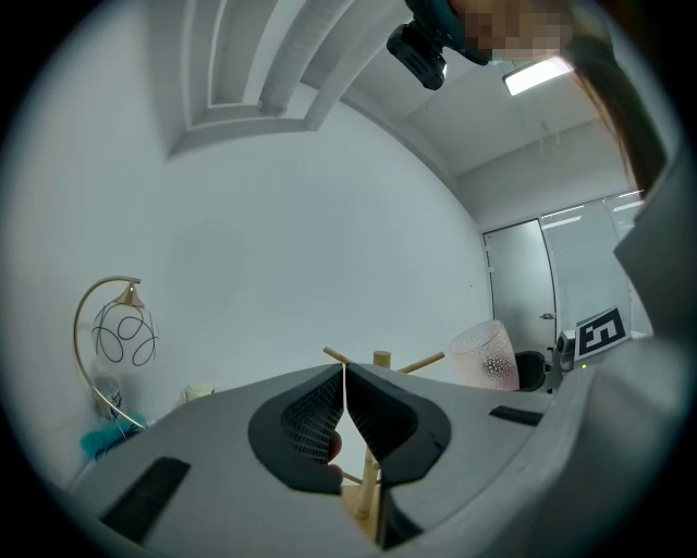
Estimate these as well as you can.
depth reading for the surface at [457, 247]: 138.8cm
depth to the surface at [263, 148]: 50.0cm
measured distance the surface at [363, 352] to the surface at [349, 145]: 105.8cm
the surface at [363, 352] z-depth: 61.9cm
